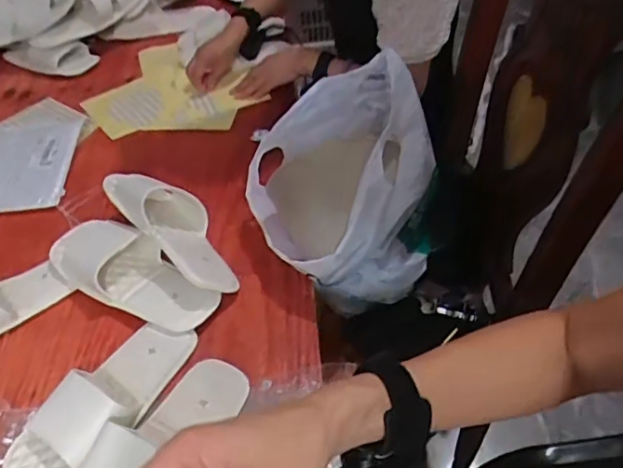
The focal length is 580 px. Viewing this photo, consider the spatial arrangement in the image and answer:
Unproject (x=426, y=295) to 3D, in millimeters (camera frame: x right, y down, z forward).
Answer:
(172, 93, 852)

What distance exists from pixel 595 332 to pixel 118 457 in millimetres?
462

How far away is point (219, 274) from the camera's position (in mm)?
788

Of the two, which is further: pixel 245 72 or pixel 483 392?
pixel 245 72

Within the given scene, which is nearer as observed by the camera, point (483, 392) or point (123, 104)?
point (483, 392)

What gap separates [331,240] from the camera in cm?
82.6

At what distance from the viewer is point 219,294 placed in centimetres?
76.1

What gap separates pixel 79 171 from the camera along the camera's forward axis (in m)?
1.06

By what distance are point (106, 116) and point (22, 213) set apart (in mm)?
332

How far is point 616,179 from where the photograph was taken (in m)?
0.55

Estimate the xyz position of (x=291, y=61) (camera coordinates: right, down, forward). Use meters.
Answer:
(-0.036, -0.327, 1.133)

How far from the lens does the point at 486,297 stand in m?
0.82

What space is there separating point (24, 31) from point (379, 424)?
1.39 meters

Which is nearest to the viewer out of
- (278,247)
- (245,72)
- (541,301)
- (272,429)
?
(272,429)

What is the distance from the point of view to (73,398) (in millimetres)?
630

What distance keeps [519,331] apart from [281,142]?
21.94 inches

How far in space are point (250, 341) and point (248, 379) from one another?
73mm

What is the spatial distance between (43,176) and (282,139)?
1.434 feet

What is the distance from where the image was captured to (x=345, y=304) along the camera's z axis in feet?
2.80

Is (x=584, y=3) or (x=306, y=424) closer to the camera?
(x=306, y=424)

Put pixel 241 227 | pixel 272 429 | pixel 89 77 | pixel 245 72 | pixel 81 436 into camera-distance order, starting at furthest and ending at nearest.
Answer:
pixel 89 77 > pixel 245 72 > pixel 241 227 > pixel 81 436 > pixel 272 429

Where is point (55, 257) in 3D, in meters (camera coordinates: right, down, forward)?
(-0.367, 0.036, 0.851)

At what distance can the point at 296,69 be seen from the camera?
1148 millimetres
